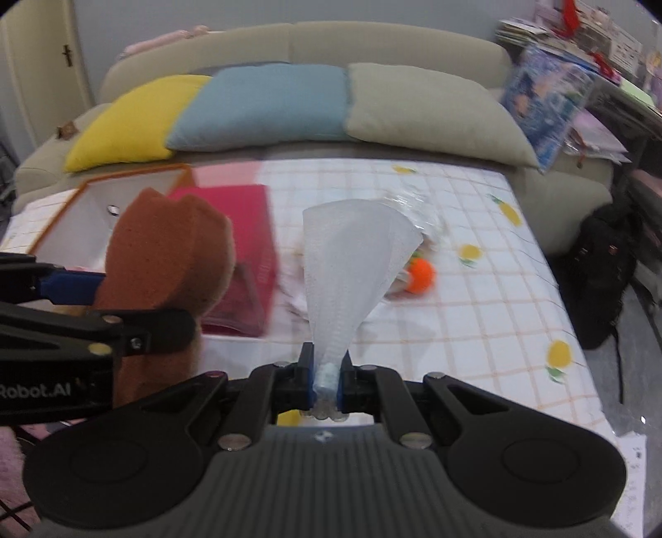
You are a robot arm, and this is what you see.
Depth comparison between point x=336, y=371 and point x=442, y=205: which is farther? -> Point x=442, y=205.
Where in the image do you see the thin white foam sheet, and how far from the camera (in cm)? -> x=351, y=257, 15.1 centimeters
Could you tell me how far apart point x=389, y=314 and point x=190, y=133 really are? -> 57.3 centimeters.
